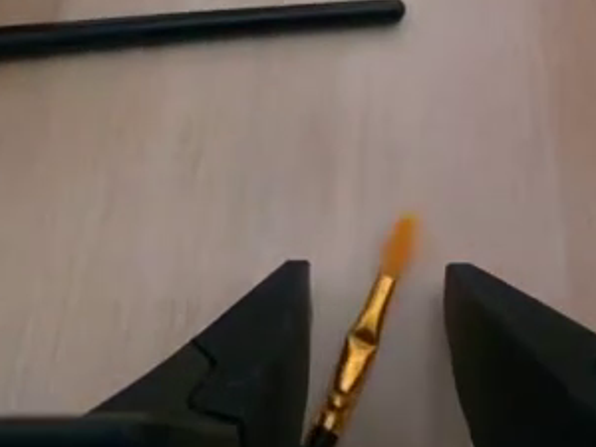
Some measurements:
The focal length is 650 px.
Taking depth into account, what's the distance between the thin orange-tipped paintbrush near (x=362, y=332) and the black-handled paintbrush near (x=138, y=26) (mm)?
79
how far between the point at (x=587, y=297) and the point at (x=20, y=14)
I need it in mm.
130
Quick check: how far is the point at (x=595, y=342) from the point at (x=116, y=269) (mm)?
80
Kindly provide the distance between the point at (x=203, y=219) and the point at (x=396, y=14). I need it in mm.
62
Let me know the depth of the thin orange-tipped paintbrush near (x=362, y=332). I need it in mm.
112
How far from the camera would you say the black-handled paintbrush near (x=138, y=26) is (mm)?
135
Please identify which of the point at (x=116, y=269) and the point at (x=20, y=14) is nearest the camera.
point at (x=116, y=269)
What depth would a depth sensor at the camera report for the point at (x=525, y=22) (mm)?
139
